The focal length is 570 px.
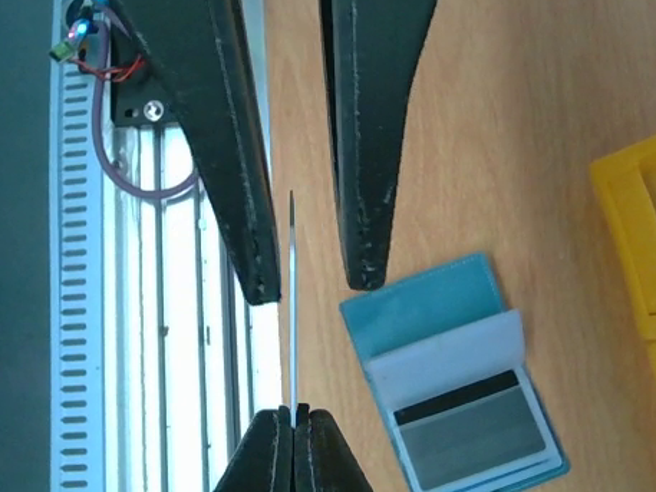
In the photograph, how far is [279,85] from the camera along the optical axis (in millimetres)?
426

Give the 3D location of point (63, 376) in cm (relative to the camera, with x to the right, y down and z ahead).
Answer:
(-19.2, 9.5, 39.7)

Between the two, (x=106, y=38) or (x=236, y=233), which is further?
(x=106, y=38)

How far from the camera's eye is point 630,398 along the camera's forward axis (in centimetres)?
38.7

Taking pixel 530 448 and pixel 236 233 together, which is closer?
pixel 236 233

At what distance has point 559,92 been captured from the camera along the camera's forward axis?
418 millimetres

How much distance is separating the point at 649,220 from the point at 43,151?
0.427 meters

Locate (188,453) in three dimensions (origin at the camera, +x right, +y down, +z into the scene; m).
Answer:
(-0.098, 0.146, 0.391)

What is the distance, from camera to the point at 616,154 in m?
0.369

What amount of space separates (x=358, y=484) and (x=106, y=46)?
428 mm

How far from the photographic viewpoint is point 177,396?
0.397 metres

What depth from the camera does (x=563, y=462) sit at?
0.378 metres

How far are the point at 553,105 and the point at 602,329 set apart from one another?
0.528ft

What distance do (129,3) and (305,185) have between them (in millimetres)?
343

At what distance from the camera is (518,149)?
0.413 meters

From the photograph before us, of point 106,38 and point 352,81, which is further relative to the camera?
point 106,38

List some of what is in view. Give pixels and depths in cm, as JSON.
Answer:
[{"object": "grey card", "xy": [472, 436], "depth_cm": 37.3}]

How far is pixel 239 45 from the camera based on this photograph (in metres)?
0.078
